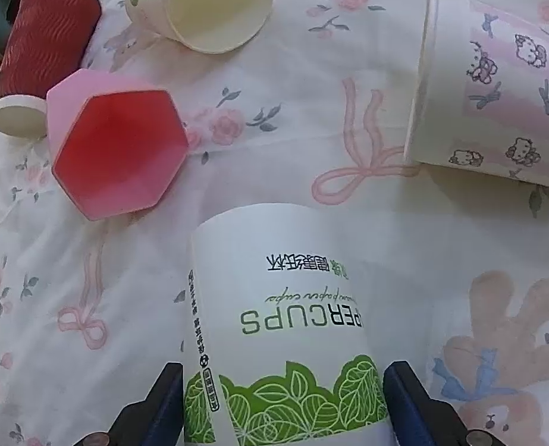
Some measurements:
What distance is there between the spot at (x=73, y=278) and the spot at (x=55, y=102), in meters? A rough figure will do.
About 0.10 m, straight-line.

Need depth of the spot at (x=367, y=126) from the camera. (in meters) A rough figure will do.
Roughly 0.15 m from the viewpoint.

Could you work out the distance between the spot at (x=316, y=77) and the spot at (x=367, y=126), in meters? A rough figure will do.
Straight line: 0.04 m.

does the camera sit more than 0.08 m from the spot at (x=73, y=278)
yep

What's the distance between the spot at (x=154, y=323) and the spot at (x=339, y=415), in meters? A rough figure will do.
Just about 0.11 m.

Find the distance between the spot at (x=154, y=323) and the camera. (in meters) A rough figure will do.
0.16 m from the camera.

